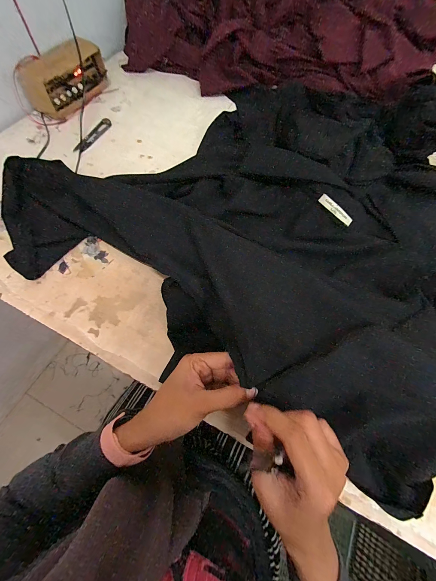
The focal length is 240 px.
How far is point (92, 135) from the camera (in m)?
0.525
